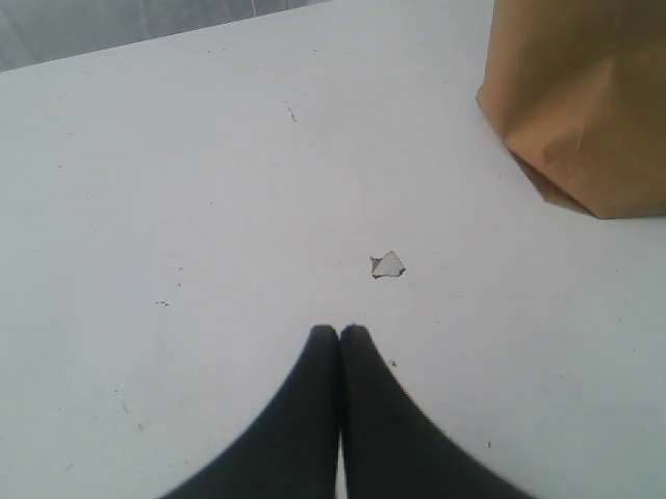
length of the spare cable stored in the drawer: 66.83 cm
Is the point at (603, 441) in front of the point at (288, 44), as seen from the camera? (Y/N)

Y.

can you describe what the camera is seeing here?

a pale, worn flat surface fills most of the view, with a brown papery-looking object at the upper right. two dark pointed gripper fingers come in from the bottom edge.

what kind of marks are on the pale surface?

it has scattered small dark specks, scuffs and chips.

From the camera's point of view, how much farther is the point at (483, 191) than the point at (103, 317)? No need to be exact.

51 mm.

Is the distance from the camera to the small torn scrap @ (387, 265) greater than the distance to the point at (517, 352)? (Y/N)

Y.

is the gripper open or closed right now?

it looks closed, with the two dark fingers pressed together.

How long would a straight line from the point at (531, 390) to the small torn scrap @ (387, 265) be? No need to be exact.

107 mm.

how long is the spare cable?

66.83 cm

